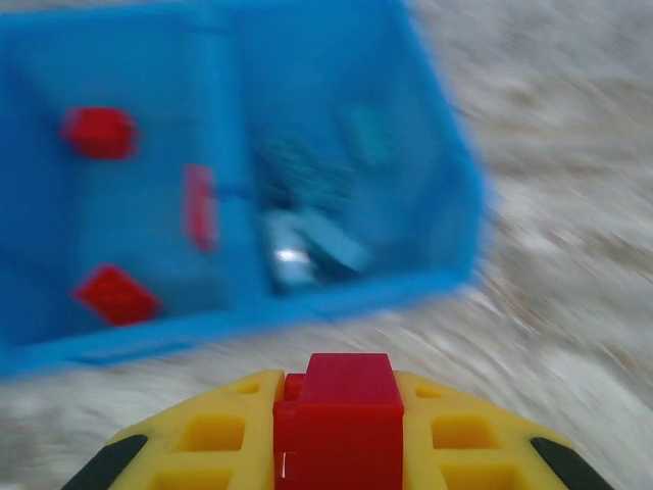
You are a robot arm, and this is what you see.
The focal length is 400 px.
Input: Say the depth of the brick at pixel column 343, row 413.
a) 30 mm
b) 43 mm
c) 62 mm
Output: c
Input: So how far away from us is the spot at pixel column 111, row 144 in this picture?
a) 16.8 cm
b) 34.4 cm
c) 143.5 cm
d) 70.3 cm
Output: b
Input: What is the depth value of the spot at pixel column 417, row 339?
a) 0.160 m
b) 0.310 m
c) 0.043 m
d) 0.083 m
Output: b
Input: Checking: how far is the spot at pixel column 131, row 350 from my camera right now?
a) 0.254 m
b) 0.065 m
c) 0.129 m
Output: a
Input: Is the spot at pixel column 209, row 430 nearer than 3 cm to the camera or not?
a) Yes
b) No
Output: b
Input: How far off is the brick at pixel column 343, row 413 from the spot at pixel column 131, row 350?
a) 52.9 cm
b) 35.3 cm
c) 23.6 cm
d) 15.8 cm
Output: c
